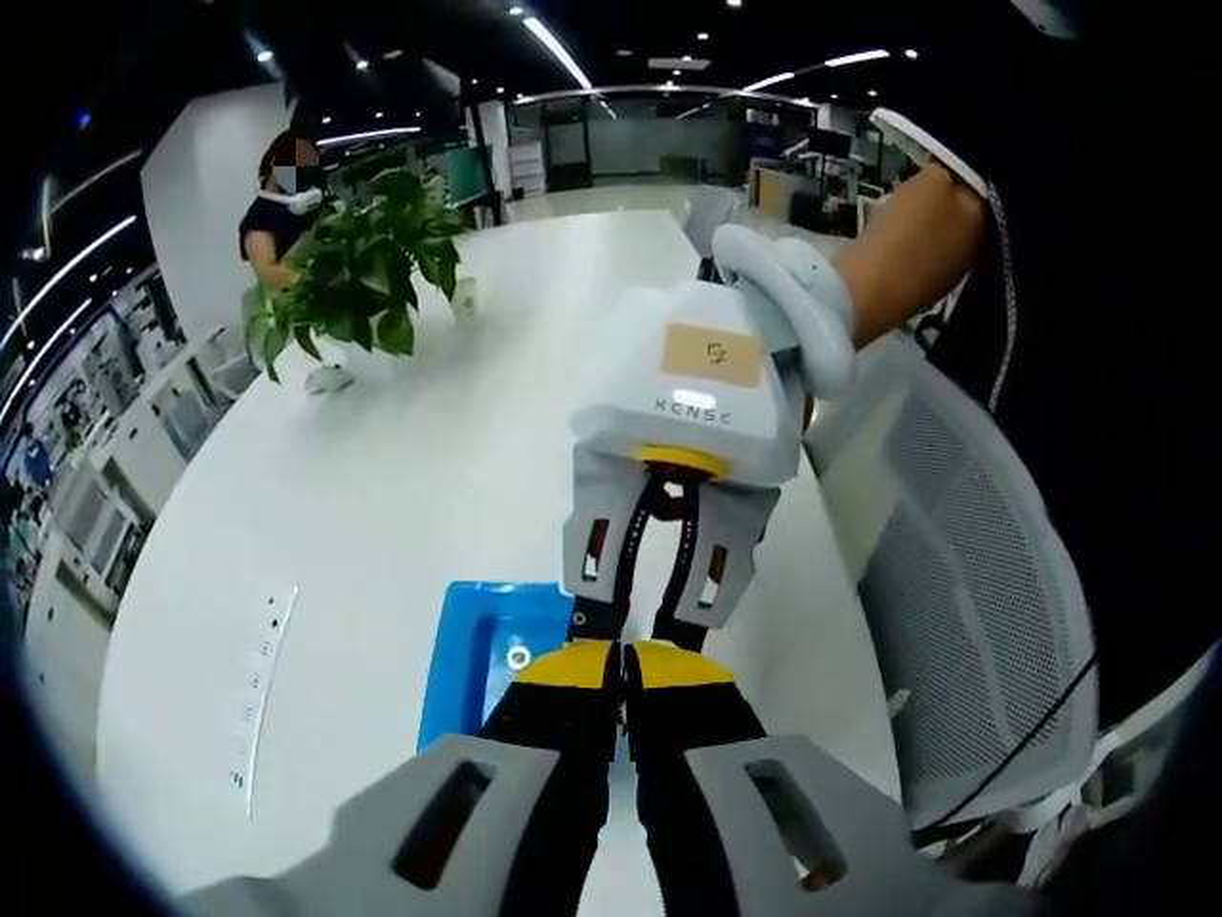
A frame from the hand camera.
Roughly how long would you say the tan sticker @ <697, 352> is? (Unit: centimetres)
2.4
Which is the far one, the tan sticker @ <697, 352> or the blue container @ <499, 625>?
blue container
